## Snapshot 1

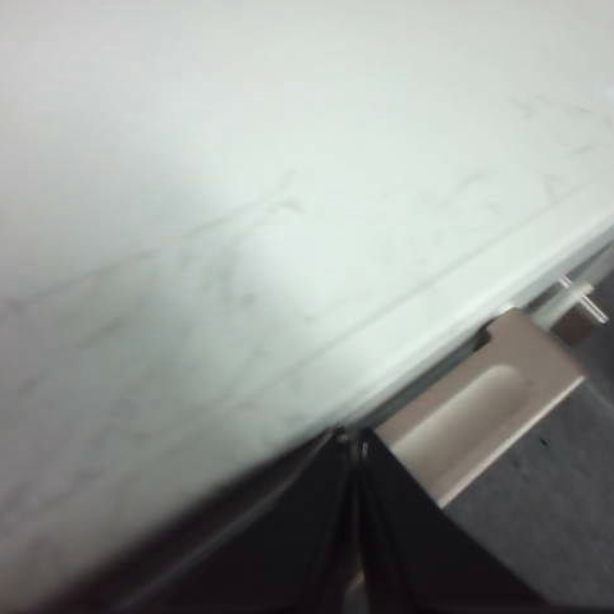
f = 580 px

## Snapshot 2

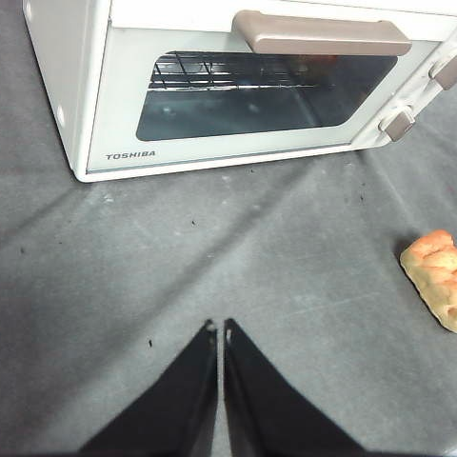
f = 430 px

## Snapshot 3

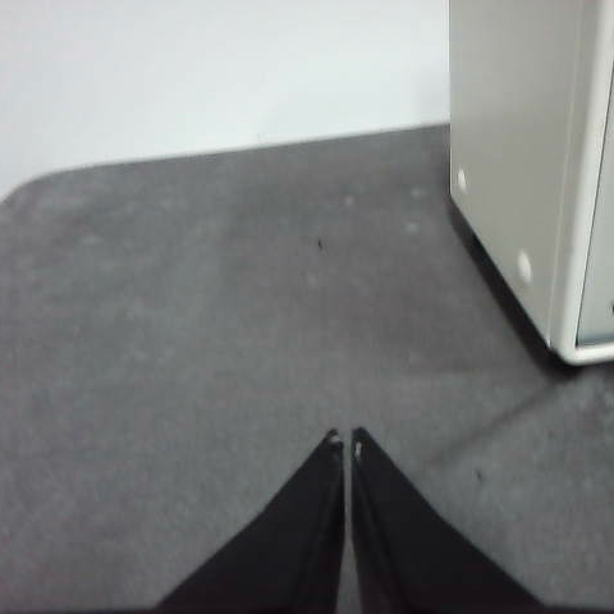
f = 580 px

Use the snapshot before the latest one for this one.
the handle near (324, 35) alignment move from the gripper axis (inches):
3 to the right and 4 up
